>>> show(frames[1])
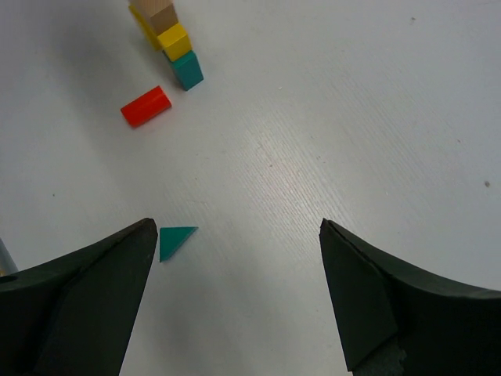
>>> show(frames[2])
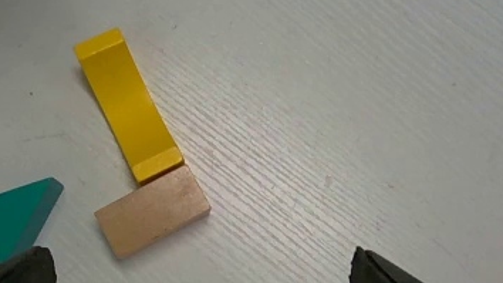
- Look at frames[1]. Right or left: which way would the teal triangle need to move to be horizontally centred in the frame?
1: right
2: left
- 1
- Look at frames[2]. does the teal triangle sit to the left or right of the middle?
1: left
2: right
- 1
